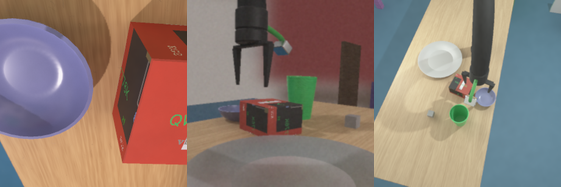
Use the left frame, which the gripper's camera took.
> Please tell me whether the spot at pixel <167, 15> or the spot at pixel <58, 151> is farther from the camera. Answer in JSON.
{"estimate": "spot at pixel <58, 151>"}
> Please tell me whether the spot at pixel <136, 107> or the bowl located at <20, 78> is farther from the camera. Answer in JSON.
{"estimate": "bowl located at <20, 78>"}
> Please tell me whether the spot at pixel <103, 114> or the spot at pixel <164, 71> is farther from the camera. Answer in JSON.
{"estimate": "spot at pixel <103, 114>"}
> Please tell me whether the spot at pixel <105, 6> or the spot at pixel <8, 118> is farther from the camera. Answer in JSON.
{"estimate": "spot at pixel <8, 118>"}
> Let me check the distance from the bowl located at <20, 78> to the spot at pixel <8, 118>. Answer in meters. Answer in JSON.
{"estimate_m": 0.04}
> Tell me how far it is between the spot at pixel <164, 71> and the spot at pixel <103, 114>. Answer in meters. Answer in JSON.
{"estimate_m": 0.10}
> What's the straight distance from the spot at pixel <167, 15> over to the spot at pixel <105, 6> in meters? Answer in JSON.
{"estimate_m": 0.05}
